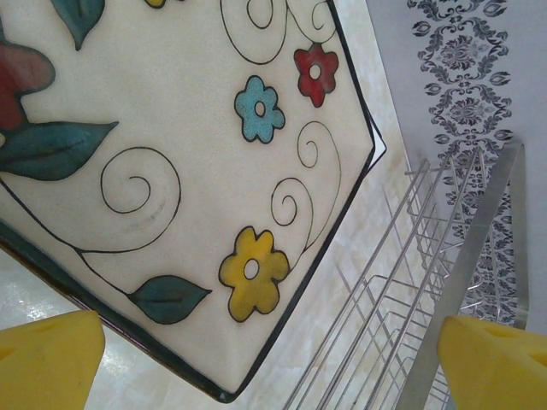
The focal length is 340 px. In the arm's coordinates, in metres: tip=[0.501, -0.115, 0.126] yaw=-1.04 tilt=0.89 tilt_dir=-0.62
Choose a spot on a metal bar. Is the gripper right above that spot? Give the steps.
Metal bar: pixel (416, 388)
Spot straight below the gripper: (153, 278)
Error right in the image: about 0.121 m
Error up in the image: about -0.080 m
Image right, in the arm's axes = (cos(yaw), sin(yaw)) = (cos(-1.04), sin(-1.04)) = (0.506, -0.862)
Image up, in the arm's axes = (-sin(yaw), cos(yaw)) = (0.862, 0.506)
Move = error right * image right + error up * image up = 0.121 * (0.506, -0.862) + (-0.080) * (0.862, 0.506) = (-0.008, -0.145) m
New position = tip + move = (0.501, -0.115) + (-0.008, -0.145) = (0.493, -0.260) m
Length of the move = sqrt((-0.008)^2 + (-0.145)^2) = 0.145 m
Lined up (within 0.02 m)? 0.145 >= 0.02, so no
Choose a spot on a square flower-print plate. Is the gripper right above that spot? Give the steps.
Square flower-print plate: pixel (191, 147)
Spot straight below the gripper: (153, 278)
Error right in the image: about 0.023 m
Error up in the image: about 0.054 m
Image right, in the arm's axes = (cos(yaw), sin(yaw)) = (cos(-1.04), sin(-1.04)) = (0.506, -0.862)
Image up, in the arm's axes = (-sin(yaw), cos(yaw)) = (0.862, 0.506)
Move = error right * image right + error up * image up = 0.023 * (0.506, -0.862) + 0.054 * (0.862, 0.506) = (0.058, 0.007) m
New position = tip + move = (0.501, -0.115) + (0.058, 0.007) = (0.559, -0.108) m
Length of the move = sqrt(0.058^2 + 0.007^2) = 0.058 m
Lined up (within 0.02 m)? 0.058 >= 0.02, so no
